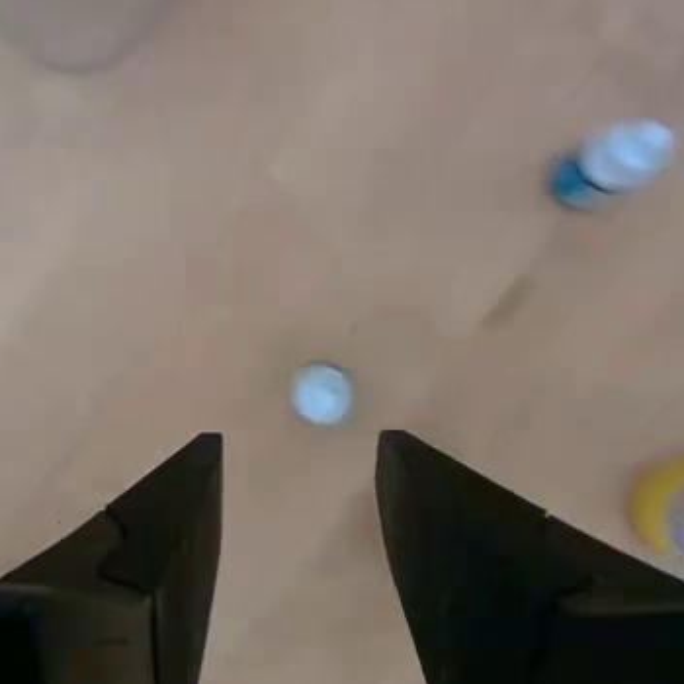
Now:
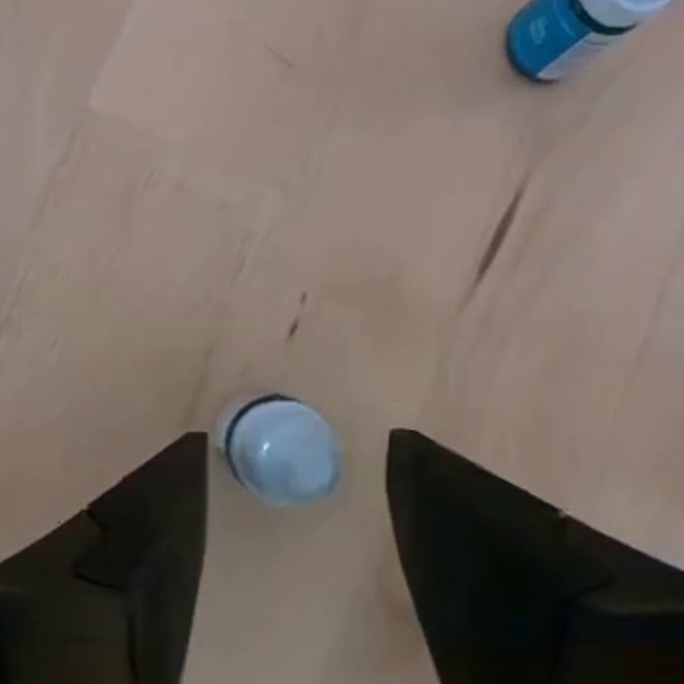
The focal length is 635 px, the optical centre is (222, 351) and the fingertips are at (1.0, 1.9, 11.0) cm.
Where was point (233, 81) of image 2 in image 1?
[359, 174]
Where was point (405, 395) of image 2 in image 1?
[417, 383]
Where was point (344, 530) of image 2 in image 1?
[352, 453]
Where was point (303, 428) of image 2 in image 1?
[336, 385]
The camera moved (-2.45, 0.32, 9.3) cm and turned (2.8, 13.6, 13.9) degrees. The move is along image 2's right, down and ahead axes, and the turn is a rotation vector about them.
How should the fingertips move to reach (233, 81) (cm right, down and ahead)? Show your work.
Match in image 1: (359, 174)
Lens distortion: small
Corrected for the turn = (359, 174) rotated by (-2.8, -13.6, -13.9) degrees = (166, 200)
Shift in y = 200 − 81 = 119 px
Pixels from centre = 200 − 351 = -151 px
Depth = (focal length × move down − pixels from centre × move ahead) ÷ shift = (635 × 0.32 − (-151) × 9.3) ÷ 119 = (203.2 − (-1404.3)) ÷ 119 = 1607.5 ÷ 119 = 13.5 cm
Right of the camera = (x − centre x) × depth ÷ focal length = (233 − 222) × 13.5 ÷ 635 = 0.2 cm
Down from the camera = (y − centre y) × depth ÷ focal length = (81 − 351) × 13.5 ÷ 635 = -5.7 cm
Offset = (right, down, depth) − fingertips = (0.2, -5.7, 13.5) − (1.0, 1.9, 11.0) = (-0.8, -7.6, 2.5) cm
Between the fingers? no
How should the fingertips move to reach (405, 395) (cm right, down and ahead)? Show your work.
Match in image 1: (417, 383)
Lens distortion: small
Corrected for the turn = (417, 383) rotated by (-2.8, -13.6, -13.9) degrees = (268, 384)
Shift in x = 268 − 405 = -137 px
Pixels from centre = 268 − 222 = 46 px
Depth = (focal length × move right − pixels from centre × move ahead) ÷ shift = (635 × (-2.45) − 46 × 9.3) ÷ (-137) = (-1555.75 − 427.8) ÷ (-137) = -1983.55 ÷ (-137) = 14.5 cm
Right of the camera = (x − centre x) × depth ÷ focal length = (405 − 222) × 14.5 ÷ 635 = 4.2 cm
Down from the camera = (y − centre y) × depth ÷ focal length = (395 − 351) × 14.5 ÷ 635 = 1.0 cm
Offset = (right, down, depth) − fingertips = (4.2, 1.0, 14.5) − (1.0, 1.9, 11.0) = (3.2, -0.9, 3.5) cm
Between the fingers? no
